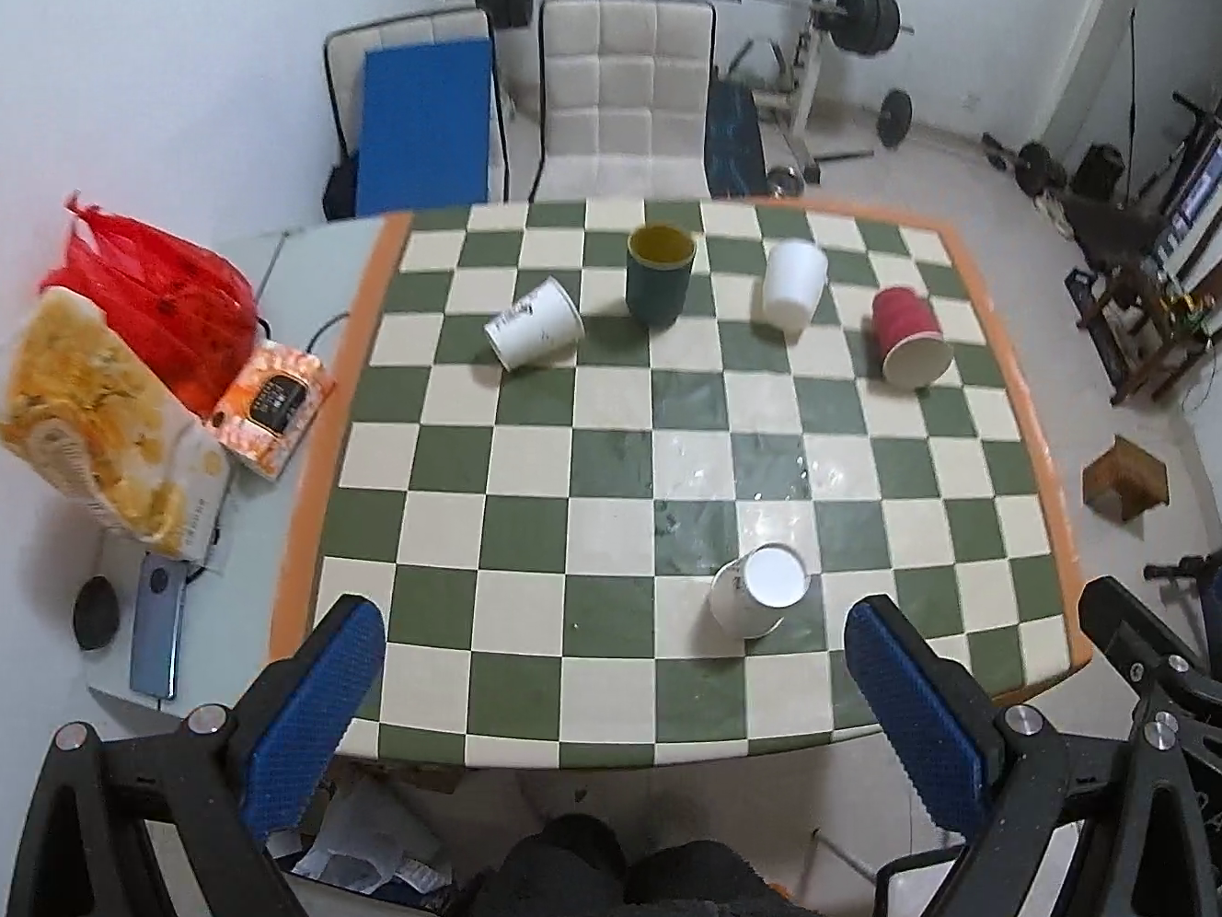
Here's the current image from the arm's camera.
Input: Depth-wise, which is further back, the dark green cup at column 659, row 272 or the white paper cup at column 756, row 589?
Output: the dark green cup
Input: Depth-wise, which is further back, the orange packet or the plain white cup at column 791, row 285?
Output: the plain white cup
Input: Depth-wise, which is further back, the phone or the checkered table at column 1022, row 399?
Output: the checkered table
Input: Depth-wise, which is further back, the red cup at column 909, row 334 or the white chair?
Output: the white chair
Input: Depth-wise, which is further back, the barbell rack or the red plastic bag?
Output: the barbell rack
